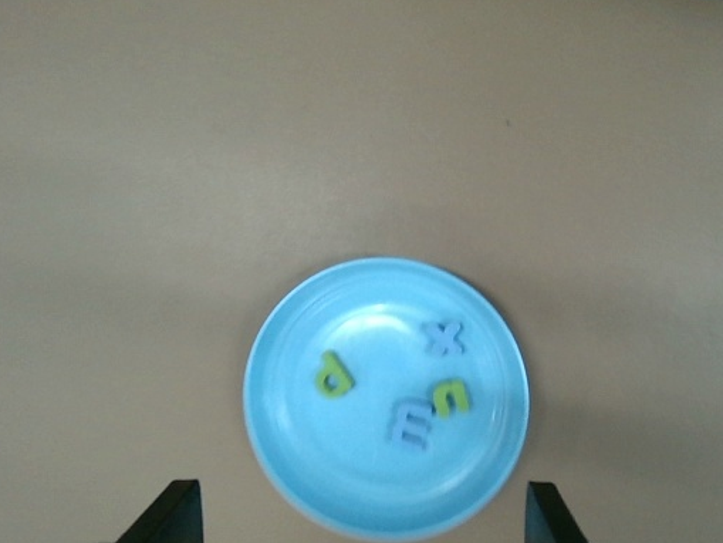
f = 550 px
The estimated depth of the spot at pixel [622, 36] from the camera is 0.375 meters.
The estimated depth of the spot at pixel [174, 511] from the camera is 0.133 meters.
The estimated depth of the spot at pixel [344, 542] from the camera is 0.410 meters.
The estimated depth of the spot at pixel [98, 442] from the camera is 0.439 meters.
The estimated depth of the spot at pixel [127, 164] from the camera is 0.431 meters.
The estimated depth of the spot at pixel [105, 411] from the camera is 0.438 meters.
